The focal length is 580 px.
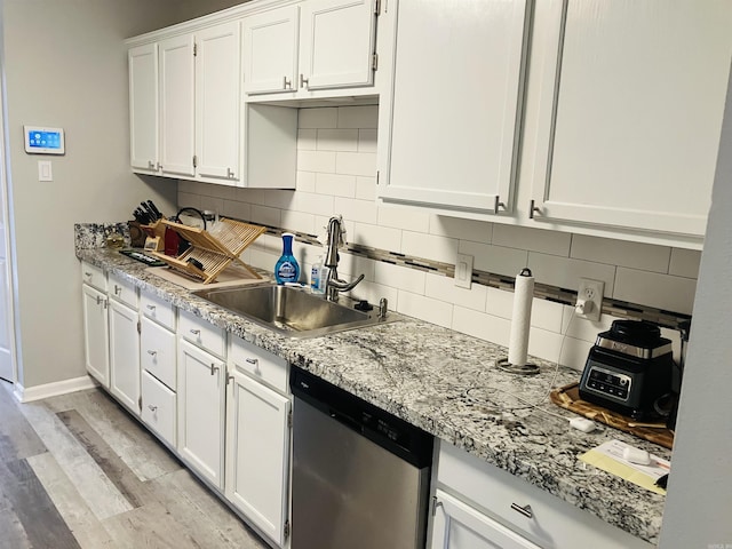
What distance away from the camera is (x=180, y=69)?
315cm

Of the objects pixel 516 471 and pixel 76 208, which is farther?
pixel 76 208

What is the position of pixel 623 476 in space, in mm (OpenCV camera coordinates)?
(540, 422, 1219)

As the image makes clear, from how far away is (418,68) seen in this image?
1841 mm

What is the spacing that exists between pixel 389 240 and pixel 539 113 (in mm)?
1085

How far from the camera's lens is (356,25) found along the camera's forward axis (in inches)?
82.5

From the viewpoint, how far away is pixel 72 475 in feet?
9.07

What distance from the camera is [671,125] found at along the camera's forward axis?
1293 mm

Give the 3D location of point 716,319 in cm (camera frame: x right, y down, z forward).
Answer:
(41, 5, 68)

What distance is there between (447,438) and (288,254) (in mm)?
1625

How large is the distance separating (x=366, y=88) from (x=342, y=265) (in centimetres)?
92

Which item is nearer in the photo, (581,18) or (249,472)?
(581,18)

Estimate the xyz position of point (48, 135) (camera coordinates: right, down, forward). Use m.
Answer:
(-1.84, -0.80, 3.37)

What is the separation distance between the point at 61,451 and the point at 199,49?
2167mm

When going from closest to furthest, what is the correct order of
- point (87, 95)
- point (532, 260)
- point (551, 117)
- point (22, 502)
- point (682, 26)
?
point (682, 26)
point (551, 117)
point (532, 260)
point (22, 502)
point (87, 95)

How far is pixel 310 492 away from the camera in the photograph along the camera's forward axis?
6.44 feet

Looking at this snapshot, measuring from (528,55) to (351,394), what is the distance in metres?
1.07

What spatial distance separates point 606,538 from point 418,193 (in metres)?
1.12

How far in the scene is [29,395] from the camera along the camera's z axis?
355cm

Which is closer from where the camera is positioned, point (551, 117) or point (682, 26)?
point (682, 26)

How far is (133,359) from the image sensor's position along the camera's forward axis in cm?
315

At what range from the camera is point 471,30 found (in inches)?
65.8

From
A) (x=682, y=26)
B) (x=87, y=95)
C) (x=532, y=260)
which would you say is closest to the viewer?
(x=682, y=26)
